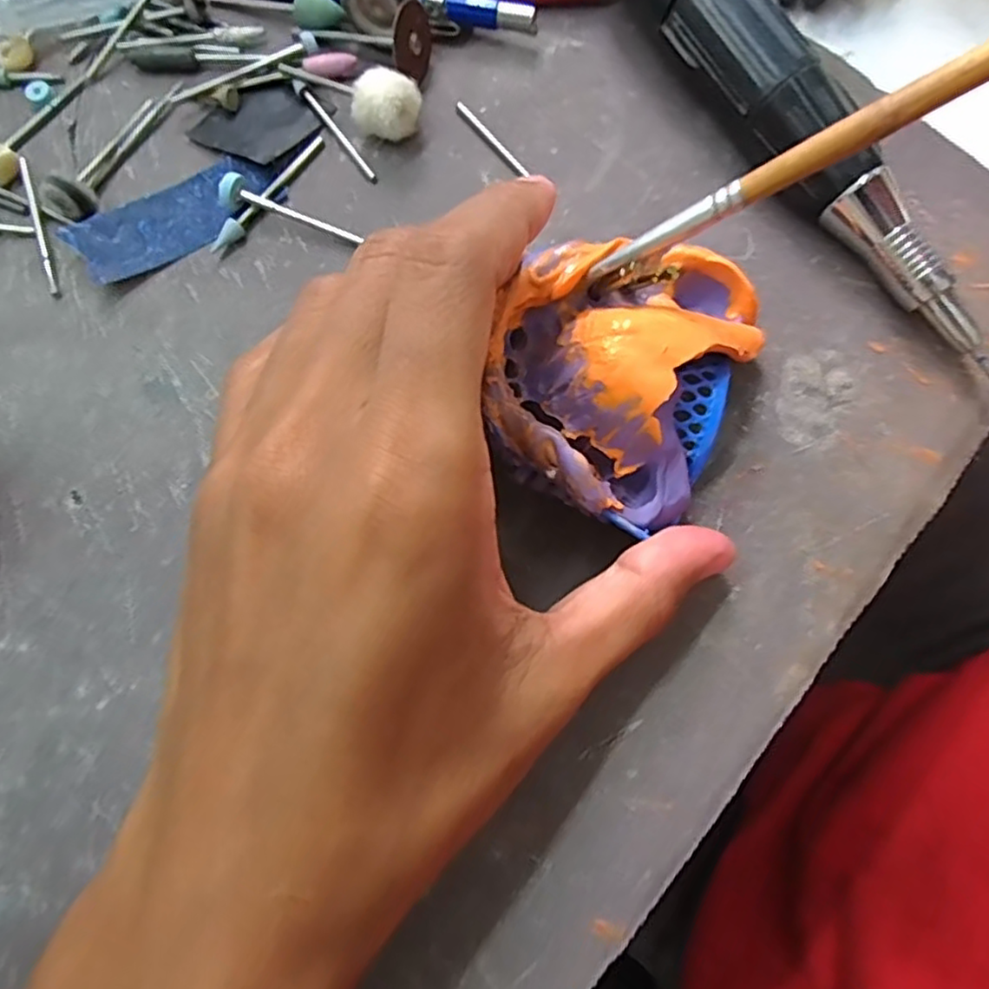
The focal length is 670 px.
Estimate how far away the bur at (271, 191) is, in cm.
19.2
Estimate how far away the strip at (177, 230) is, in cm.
19.0
